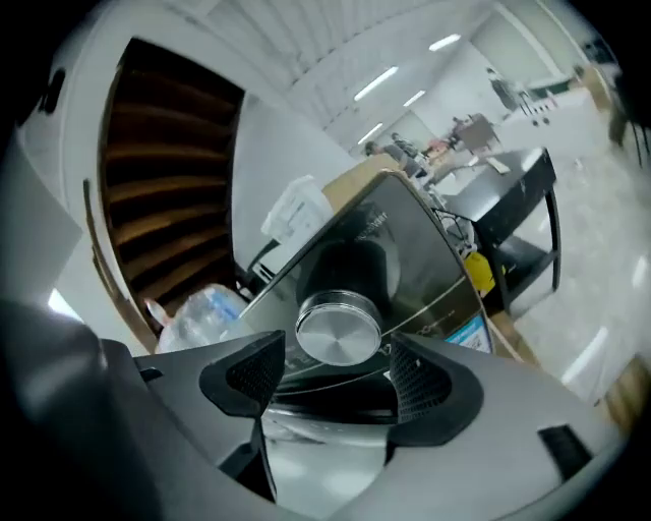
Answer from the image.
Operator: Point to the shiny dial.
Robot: [338, 329]
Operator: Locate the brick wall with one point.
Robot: not in frame
